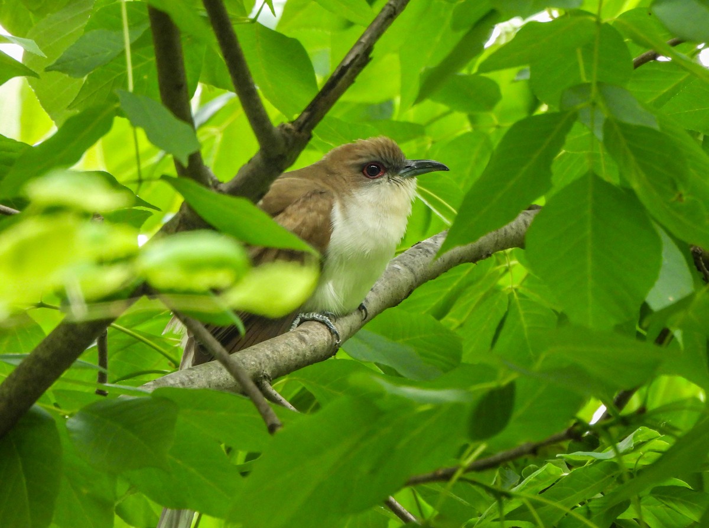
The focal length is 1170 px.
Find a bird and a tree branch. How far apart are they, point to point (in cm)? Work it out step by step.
Bird: pixel (336, 227), depth ≈ 62.2 cm
Tree branch: pixel (378, 301), depth ≈ 54.5 cm
Offset in the image plane ≈ 4.2 cm
Depth offset = 62.2 - 54.5 = 7.7 cm
Distance = sqrt(offset in the image plane^2 + depth offset^2) = sqrt(4.2^2 + 7.7^2) = 8.8 cm
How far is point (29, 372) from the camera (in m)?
0.382
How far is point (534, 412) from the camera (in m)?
0.346
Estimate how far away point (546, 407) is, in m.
0.346
